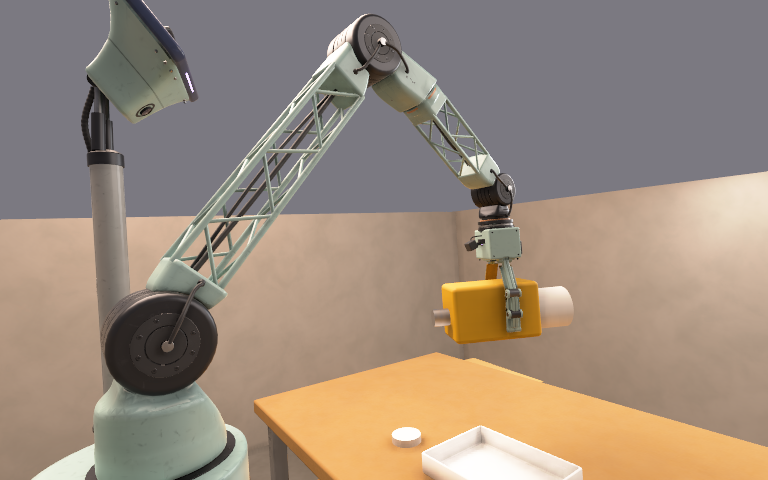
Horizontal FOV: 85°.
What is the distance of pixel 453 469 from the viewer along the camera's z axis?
111.6cm

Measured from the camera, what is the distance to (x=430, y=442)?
1283 mm

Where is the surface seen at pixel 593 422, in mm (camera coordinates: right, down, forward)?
(674, 587, 1349)

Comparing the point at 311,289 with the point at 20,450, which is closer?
the point at 20,450

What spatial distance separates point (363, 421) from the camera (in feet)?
4.792

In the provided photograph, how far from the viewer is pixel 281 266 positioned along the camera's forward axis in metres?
3.007

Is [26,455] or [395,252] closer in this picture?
[26,455]

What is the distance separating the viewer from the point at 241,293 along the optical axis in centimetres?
284.5

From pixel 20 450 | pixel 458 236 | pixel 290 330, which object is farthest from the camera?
pixel 458 236

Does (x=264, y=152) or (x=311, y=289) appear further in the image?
(x=311, y=289)

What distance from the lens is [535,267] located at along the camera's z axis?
3.262 m

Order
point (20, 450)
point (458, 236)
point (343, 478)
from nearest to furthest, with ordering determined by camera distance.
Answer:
1. point (343, 478)
2. point (20, 450)
3. point (458, 236)

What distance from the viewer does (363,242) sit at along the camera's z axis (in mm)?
3395

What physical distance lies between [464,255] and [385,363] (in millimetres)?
1221

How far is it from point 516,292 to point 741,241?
6.479ft

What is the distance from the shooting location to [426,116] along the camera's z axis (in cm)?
93.4

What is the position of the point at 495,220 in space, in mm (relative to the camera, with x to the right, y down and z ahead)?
(279, -49, 1051)

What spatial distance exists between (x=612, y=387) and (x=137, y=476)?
300.4 centimetres

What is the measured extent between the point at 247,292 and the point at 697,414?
2845 mm

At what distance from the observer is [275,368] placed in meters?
2.959

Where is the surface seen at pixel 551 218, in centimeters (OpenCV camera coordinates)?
(124.8, -16.0, 312.4)

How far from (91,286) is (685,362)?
345.0 centimetres

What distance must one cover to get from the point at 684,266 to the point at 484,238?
6.611 ft
